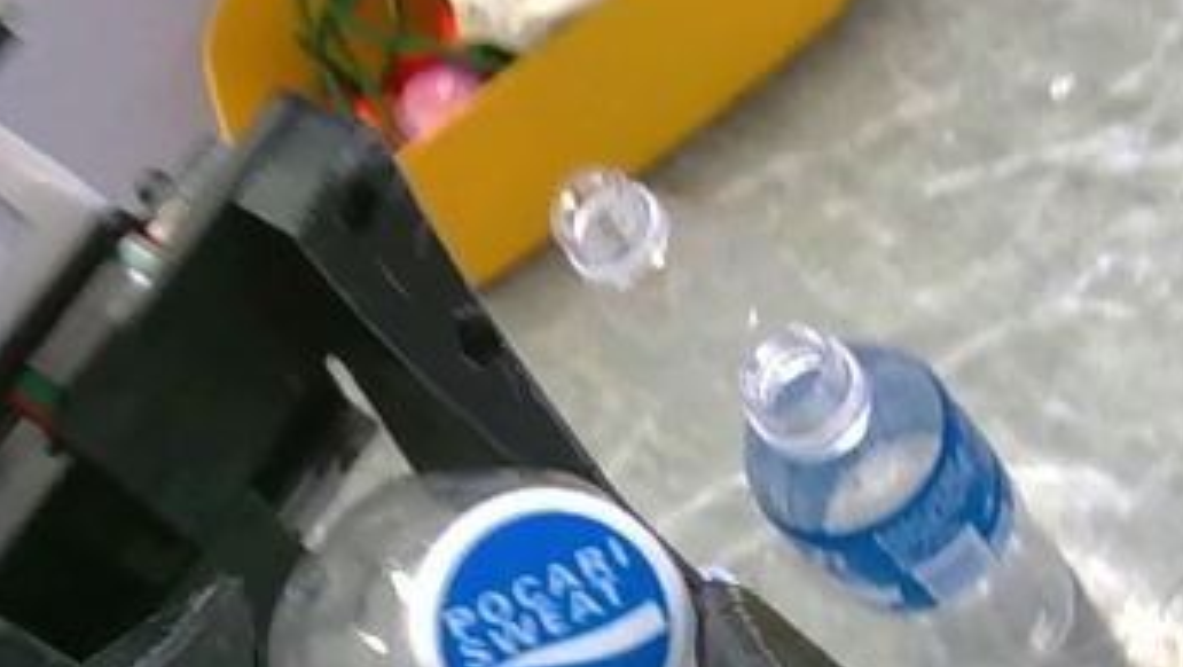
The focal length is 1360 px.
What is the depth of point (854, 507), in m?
0.37
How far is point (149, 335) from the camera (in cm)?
19.1
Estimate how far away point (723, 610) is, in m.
0.13
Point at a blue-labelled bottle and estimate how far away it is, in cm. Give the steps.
Location: (871, 465)
Endpoints: (832, 571), (976, 428)
Size in pixels = √((976 − 832)² + (571 − 428)²) = 203 px
Actual size ≈ 5.7 cm
Depth = focal length × actual size / size in pixels = 1360 × 5.7 / 203 = 38.2 cm
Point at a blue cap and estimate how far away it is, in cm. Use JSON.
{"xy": [548, 613], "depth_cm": 13.9}
